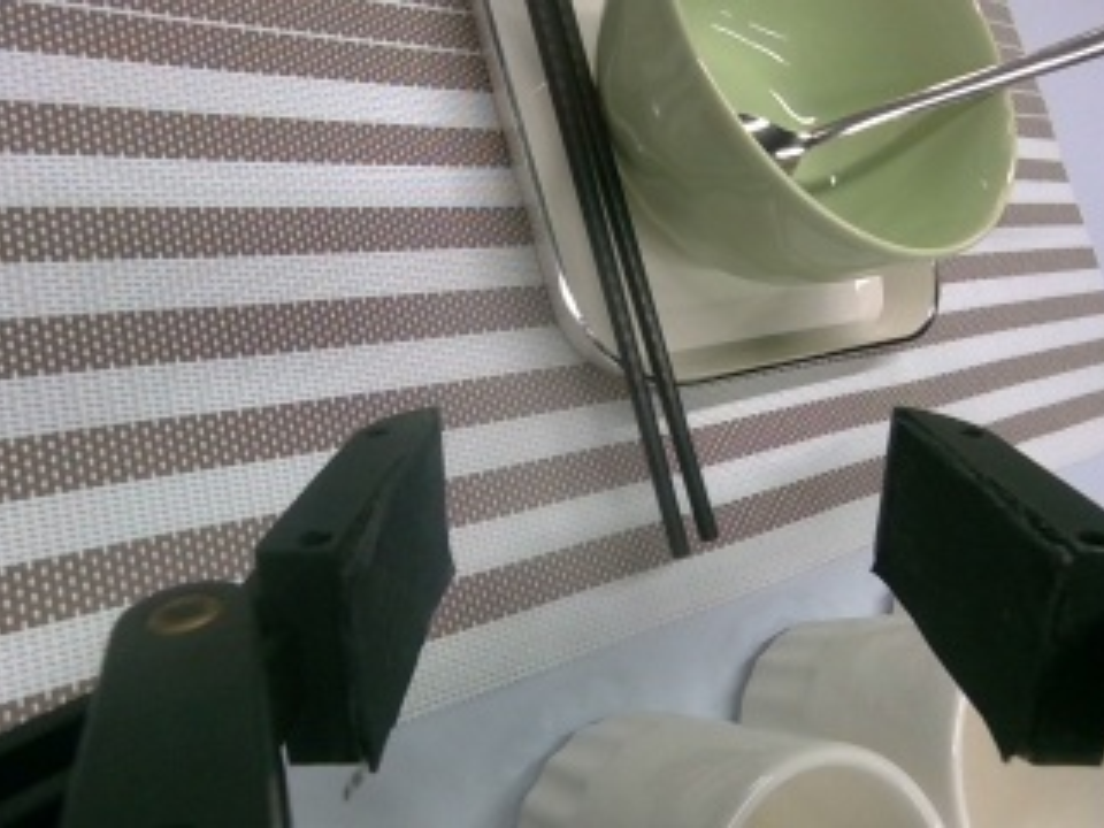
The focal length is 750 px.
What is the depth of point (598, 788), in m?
0.142
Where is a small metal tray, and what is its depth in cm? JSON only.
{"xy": [743, 326], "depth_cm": 22.8}
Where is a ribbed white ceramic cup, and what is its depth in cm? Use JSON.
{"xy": [646, 771], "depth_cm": 13.6}
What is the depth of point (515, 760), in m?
0.166
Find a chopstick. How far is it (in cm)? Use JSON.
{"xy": [612, 215], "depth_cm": 18.7}
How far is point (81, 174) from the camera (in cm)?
15.0
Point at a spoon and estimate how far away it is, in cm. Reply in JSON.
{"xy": [1053, 60], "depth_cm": 20.8}
